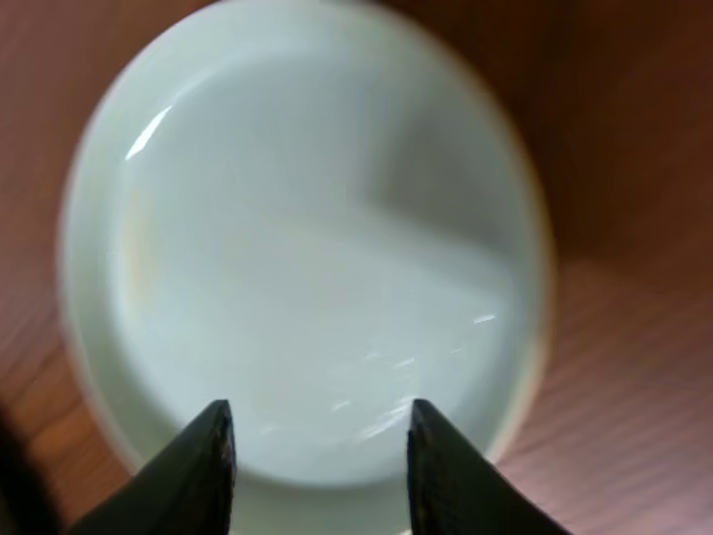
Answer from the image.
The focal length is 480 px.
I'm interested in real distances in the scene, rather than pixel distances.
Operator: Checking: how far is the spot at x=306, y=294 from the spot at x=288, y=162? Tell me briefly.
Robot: It's about 0.050 meters.
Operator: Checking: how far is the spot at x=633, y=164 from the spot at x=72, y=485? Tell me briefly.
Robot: It's about 0.319 meters.
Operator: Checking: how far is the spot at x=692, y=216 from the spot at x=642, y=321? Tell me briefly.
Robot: It's about 0.031 meters.
